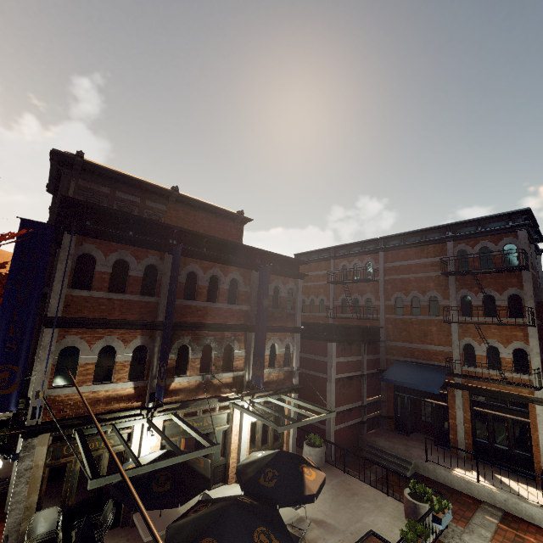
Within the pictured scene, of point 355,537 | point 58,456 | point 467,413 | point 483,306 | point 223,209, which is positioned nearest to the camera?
point 58,456

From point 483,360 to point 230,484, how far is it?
13.0 m

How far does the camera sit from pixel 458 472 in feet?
38.6

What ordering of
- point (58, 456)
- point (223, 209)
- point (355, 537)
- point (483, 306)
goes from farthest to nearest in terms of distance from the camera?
point (223, 209) → point (483, 306) → point (355, 537) → point (58, 456)

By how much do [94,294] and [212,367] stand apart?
16.6ft

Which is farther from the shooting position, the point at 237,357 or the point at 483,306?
the point at 483,306

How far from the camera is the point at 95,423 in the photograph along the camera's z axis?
2.63 m

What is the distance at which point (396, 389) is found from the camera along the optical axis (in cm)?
1645

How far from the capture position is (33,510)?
714 cm

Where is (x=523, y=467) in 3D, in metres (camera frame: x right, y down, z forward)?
(11.08, 8.62, 11.92)

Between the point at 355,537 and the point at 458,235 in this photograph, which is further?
the point at 458,235

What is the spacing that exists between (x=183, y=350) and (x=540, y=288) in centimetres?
1757

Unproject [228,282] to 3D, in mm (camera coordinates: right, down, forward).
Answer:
(-1847, 457, 11703)

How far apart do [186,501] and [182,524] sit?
1.35 metres

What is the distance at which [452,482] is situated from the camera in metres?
11.7

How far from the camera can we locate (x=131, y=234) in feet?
30.2

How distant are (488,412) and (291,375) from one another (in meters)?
9.58

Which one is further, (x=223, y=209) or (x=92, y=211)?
(x=223, y=209)

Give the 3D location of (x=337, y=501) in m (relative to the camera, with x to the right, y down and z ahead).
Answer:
(2.49, 8.70, 10.29)

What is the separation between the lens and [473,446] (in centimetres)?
1327

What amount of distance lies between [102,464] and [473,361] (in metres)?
15.2

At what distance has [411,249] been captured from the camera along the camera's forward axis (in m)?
16.9

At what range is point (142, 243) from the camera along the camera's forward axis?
31.2 ft
